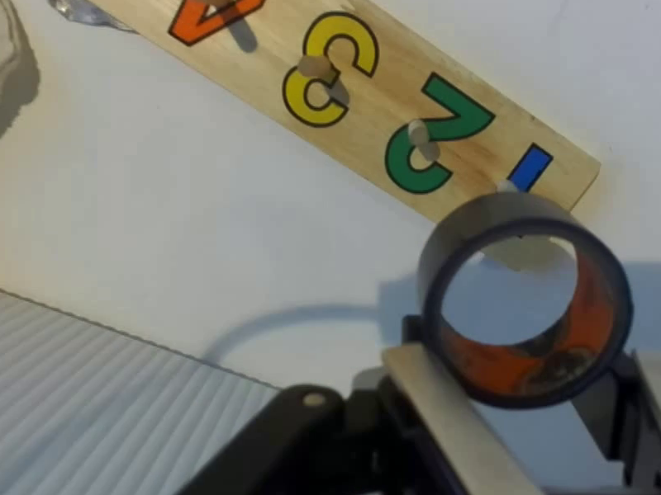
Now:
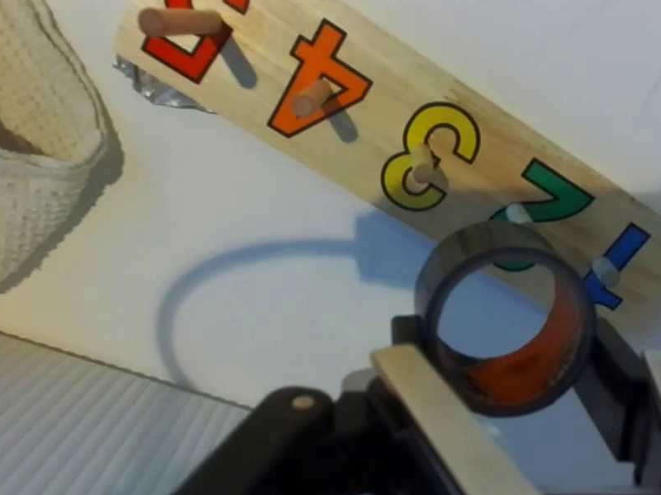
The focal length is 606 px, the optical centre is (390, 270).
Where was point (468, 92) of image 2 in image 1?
[363, 2]
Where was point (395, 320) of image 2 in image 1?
on the gripper
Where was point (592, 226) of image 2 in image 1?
[495, 146]
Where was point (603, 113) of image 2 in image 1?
[502, 31]
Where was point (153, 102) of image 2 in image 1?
[68, 18]
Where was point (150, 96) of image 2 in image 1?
[65, 11]
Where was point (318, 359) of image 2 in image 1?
[233, 292]
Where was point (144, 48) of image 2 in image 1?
out of view
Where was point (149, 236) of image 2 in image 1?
[63, 158]
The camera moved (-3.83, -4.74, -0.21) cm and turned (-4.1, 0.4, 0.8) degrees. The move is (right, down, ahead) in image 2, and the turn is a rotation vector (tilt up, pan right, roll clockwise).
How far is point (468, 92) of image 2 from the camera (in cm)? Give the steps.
In image 1: (363, 2)
Lens distortion: small
Without the rotation = (363, 2) rotated by (4.1, -0.4, -0.8) degrees = (354, -51)
Disparity in y = -51 - 92 = -143 px
Pixels from centre = -51 - 270 = -321 px
Depth = (focal length * move down - pixels from centre * move ahead) / disparity = (606 * (-4.74) - (-321) * (-0.21)) / (-143) = (-2872.44 - 67.41) / (-143) = -2939.85 / (-143) = 20.6 cm
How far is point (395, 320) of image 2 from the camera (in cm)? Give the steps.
In image 1: it moves with the camera, so can't triangulate
Estimated depth ~ 16.5 cm
